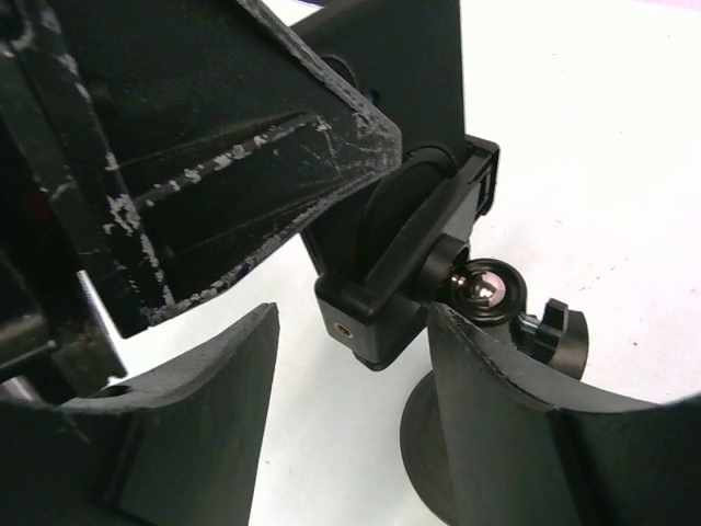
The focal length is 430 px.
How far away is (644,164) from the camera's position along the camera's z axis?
38.2 centimetres

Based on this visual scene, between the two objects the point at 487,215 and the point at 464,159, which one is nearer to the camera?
the point at 464,159

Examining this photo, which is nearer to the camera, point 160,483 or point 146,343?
point 160,483

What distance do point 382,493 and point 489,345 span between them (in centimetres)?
21.6

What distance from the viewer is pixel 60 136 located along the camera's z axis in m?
0.062

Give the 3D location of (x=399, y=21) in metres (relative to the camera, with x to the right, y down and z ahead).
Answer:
(0.013, -0.072, 0.125)

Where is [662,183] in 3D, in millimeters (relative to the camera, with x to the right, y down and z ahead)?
(266, -72, 368)

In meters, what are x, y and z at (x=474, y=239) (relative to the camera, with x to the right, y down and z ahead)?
(0.103, -0.023, 0.369)

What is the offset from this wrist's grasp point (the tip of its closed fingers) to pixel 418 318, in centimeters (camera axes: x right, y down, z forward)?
(2.6, 0.3, 1.5)

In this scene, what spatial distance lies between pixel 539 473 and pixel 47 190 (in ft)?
0.273

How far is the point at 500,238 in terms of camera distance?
1.200 feet

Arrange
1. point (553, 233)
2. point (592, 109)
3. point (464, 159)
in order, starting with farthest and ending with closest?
point (592, 109) → point (553, 233) → point (464, 159)

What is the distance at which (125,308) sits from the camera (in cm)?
7.7

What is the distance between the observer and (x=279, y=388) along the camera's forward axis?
0.327 m

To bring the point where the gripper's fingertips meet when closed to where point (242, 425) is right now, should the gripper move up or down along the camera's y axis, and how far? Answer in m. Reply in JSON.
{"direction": "down", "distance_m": 0.022}

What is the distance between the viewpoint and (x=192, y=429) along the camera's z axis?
7.4 cm

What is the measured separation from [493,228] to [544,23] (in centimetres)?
32.6

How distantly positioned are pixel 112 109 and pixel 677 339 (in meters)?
0.357

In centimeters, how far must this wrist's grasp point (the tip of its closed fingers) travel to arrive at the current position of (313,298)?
21.7

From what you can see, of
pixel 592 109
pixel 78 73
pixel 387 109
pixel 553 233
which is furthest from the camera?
pixel 592 109

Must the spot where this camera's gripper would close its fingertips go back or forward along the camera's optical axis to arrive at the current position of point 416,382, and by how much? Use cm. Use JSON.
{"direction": "forward", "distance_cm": 16.1}

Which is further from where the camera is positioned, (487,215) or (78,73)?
(487,215)

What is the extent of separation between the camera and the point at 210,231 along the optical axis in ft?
0.290

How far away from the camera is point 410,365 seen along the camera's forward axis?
1.047 ft

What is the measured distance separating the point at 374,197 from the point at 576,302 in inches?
9.75

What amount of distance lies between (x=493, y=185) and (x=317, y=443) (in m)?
0.215

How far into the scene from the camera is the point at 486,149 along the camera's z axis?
17.4 centimetres
